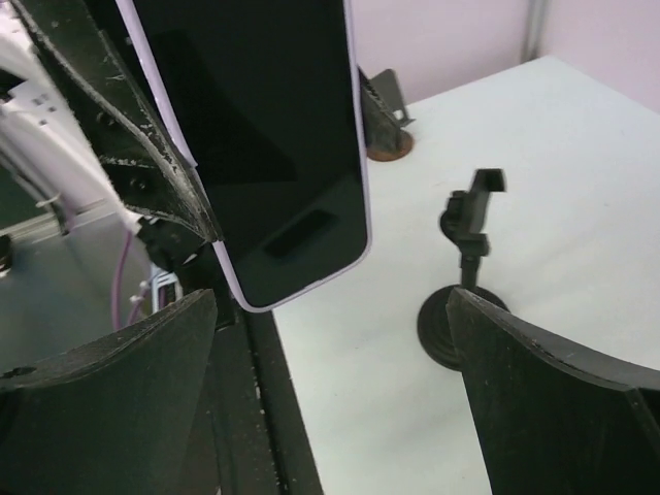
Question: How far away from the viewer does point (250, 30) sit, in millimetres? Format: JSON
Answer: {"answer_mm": 133}

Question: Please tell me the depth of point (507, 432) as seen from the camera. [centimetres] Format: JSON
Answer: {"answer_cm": 9.9}

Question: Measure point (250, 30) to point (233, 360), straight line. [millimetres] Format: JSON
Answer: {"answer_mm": 442}

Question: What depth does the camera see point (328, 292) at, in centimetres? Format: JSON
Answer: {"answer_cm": 56.0}

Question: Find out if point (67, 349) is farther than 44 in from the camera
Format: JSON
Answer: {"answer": false}

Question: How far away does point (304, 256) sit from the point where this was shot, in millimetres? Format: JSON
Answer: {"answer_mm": 187}

